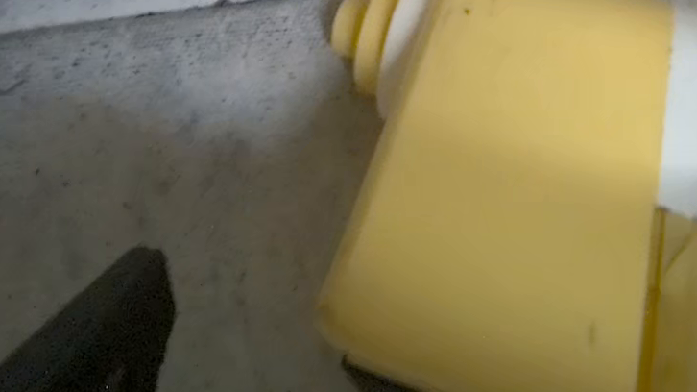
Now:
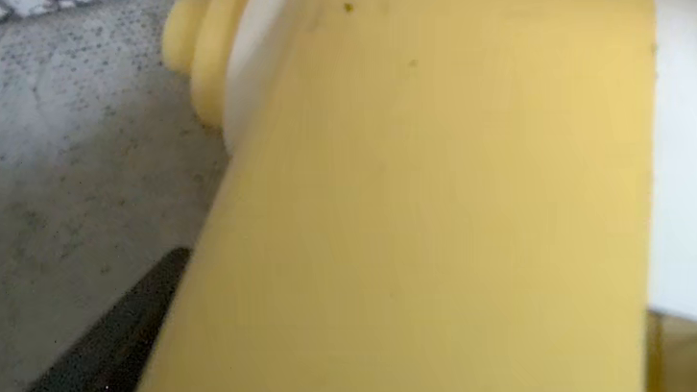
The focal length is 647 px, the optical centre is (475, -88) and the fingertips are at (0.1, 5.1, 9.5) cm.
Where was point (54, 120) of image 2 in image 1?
[255, 78]
